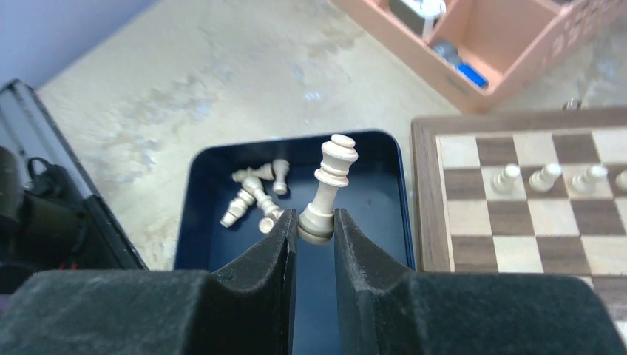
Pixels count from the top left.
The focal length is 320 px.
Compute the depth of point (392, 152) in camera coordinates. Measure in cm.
Point (392, 152) sits about 28.0 centimetres away.
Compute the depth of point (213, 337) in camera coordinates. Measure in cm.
Point (213, 337) sits about 3.5 centimetres away.
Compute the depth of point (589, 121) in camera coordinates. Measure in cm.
Point (589, 121) sits about 27.0 centimetres away.
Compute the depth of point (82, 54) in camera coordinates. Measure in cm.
Point (82, 54) sits about 48.4 centimetres away.
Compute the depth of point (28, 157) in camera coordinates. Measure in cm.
Point (28, 157) sits about 39.8 centimetres away.
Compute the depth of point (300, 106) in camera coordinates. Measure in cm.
Point (300, 106) sits about 36.1 centimetres away.
